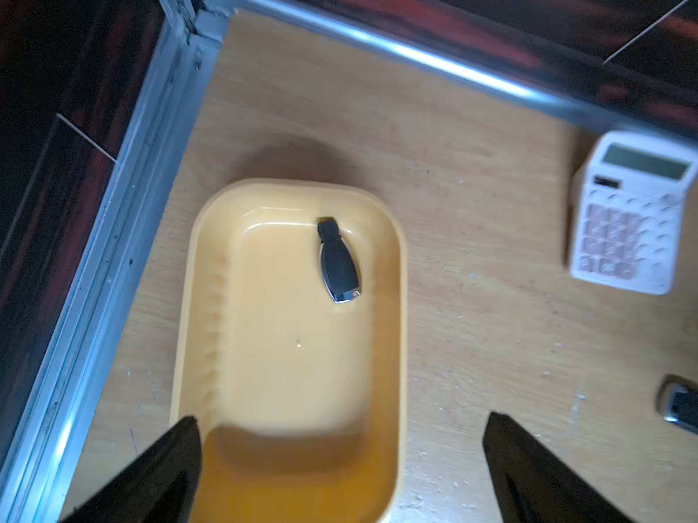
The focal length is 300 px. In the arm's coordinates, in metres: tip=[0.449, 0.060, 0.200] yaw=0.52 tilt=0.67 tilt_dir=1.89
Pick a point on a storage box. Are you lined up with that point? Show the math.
Storage box: at (294, 379)
Where the gripper would land if lowered vertically: (307, 358)
Gap right in the image ≈ -0.011 m
Gap up in the image ≈ -0.018 m
Image right, in the arm's axes = (cos(yaw), sin(yaw)) = (cos(0.52), sin(0.52)) = (0.868, 0.497)
Image up, in the arm's axes = (-sin(yaw), cos(yaw)) = (-0.497, 0.868)
Move = gap right * image right + gap up * image up = -0.011 * (0.868, 0.497) + (-0.018) * (-0.497, 0.868) = (-0.001, -0.021) m
Target = tip + move = (0.449, 0.060) + (-0.001, -0.021) = (0.448, 0.039) m
Length of the move = sqrt((-0.001)^2 + (-0.021)^2) = 0.021 m
Lined up (within 0.02 m)? 0.021 >= 0.02, so no
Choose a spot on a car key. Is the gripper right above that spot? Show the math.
Car key: at (336, 261)
Where the gripper would land if lowered vertically: (307, 358)
Gap right in the image ≈ 0.026 m
Gap up in the image ≈ 0.084 m
Image right, in the arm's axes = (cos(yaw), sin(yaw)) = (cos(0.52), sin(0.52)) = (0.868, 0.497)
Image up, in the arm's axes = (-sin(yaw), cos(yaw)) = (-0.497, 0.868)
Move = gap right * image right + gap up * image up = 0.026 * (0.868, 0.497) + 0.084 * (-0.497, 0.868) = (-0.019, 0.086) m
Target = tip + move = (0.449, 0.060) + (-0.019, 0.086) = (0.430, 0.146) m
Length of the move = sqrt((-0.019)^2 + 0.086^2) = 0.088 m
Lined up (within 0.02 m)? 0.088 >= 0.02, so no
